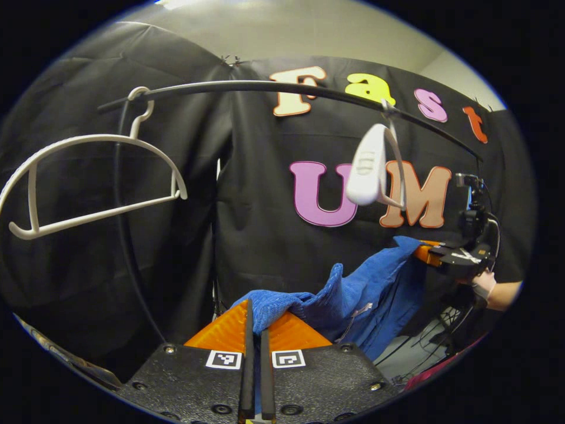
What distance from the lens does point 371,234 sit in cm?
69.3

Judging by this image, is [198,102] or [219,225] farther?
[219,225]

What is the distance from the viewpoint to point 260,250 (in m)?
0.837

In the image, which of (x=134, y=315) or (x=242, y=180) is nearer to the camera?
(x=134, y=315)

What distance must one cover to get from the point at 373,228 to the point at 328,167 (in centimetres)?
32.7

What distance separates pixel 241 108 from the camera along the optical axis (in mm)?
791

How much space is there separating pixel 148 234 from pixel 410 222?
95.1 centimetres

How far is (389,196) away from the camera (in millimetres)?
648

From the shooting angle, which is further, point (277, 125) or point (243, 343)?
point (277, 125)

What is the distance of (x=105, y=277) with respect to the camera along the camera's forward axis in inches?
12.56

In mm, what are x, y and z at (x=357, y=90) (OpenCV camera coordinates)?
(357, -602, 622)

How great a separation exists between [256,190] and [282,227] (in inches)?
8.38

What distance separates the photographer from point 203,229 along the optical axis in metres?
0.773

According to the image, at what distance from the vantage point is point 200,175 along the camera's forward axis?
0.700 meters

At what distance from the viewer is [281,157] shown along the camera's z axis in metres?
0.766

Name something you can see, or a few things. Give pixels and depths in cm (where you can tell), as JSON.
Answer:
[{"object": "black rail", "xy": [257, 86], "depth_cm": 18.0}, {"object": "blue garment", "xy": [351, 294]}]

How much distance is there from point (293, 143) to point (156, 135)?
53.0 centimetres

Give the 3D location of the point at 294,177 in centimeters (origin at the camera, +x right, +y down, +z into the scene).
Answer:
(5.2, -16.0, 76.0)
